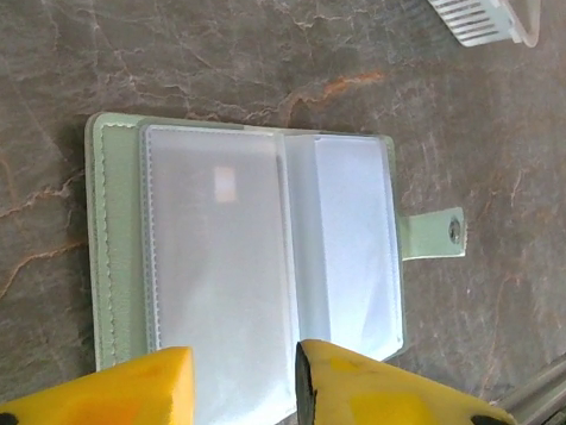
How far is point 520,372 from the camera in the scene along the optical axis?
0.374m

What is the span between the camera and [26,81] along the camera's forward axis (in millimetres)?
110

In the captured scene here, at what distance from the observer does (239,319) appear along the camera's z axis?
14.7 centimetres

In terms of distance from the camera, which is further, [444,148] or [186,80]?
[444,148]

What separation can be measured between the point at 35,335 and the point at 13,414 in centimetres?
5.2

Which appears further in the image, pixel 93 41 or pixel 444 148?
pixel 444 148

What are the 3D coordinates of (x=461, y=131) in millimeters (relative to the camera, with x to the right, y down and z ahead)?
(116, -53, 315)

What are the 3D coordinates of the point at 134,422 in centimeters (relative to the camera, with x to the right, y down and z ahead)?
(-2.1, 2.9, 6.4)

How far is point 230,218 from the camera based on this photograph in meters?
0.145

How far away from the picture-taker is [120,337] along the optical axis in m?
0.120

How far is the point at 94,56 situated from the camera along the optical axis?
12.4 centimetres

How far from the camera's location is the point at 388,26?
0.248 metres

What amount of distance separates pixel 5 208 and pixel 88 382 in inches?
2.19

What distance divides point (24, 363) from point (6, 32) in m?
0.081

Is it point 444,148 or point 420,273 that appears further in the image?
point 444,148

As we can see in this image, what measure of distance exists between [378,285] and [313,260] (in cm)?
4.6

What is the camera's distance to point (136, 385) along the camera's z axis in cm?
7.3

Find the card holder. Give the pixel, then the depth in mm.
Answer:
(245, 264), 150 mm
